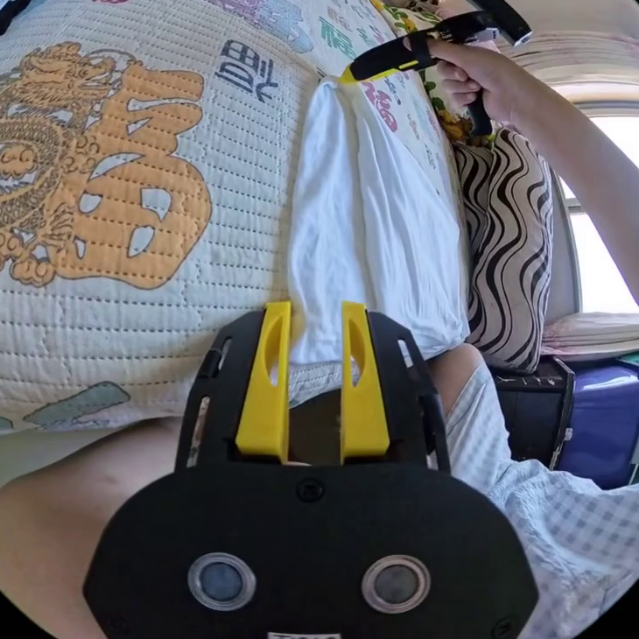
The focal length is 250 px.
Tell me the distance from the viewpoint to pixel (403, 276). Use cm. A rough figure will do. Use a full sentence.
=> The distance between the lens and pixel (403, 276) is 31 centimeters.
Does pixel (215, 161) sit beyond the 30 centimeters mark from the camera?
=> Nope.
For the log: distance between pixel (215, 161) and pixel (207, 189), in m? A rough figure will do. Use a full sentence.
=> Pixel (207, 189) lies at a distance from pixel (215, 161) of about 0.02 meters.
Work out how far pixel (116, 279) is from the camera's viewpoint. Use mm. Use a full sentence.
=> From the viewpoint of this photo, pixel (116, 279) is 96 millimeters away.
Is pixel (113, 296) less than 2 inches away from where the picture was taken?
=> Nope.
